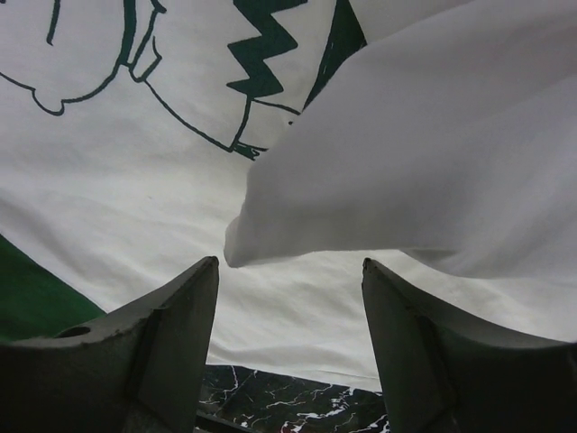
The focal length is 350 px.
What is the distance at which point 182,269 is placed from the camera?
0.731 feet

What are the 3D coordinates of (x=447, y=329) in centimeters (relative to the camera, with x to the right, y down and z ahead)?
(3.3, 2.3, 7.5)

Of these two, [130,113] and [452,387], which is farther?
[130,113]

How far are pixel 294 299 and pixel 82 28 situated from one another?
17.4 centimetres

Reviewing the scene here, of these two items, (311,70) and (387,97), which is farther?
(311,70)

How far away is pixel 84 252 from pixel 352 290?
0.170 metres

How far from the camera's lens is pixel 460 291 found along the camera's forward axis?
7.97 inches

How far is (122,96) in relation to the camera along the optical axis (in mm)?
159

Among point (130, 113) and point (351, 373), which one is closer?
point (130, 113)

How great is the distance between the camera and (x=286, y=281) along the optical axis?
0.214 m

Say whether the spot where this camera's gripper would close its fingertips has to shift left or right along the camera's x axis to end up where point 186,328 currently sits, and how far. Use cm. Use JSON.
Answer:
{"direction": "left", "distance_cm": 3.0}

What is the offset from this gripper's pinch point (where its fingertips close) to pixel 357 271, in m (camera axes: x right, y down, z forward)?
(0.039, 0.010, 0.051)

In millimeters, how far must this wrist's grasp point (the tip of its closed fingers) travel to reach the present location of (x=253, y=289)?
79

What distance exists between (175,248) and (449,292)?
0.164m

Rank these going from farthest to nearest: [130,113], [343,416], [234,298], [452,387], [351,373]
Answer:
1. [343,416]
2. [351,373]
3. [234,298]
4. [130,113]
5. [452,387]

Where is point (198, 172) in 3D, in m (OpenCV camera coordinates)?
(-0.047, -0.024, 0.178)

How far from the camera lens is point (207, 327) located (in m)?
0.131

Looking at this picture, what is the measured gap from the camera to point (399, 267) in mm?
194

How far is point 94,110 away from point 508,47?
0.171m

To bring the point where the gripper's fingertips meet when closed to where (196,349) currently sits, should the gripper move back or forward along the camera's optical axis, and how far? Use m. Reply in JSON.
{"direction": "back", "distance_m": 0.032}

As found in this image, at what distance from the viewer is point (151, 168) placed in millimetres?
182

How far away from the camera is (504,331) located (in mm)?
75

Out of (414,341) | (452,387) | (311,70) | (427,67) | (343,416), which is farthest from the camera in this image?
(343,416)

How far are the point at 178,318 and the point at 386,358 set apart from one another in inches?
2.57

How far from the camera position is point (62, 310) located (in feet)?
0.820

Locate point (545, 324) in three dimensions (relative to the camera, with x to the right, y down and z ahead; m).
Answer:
(0.152, 0.062, 0.209)
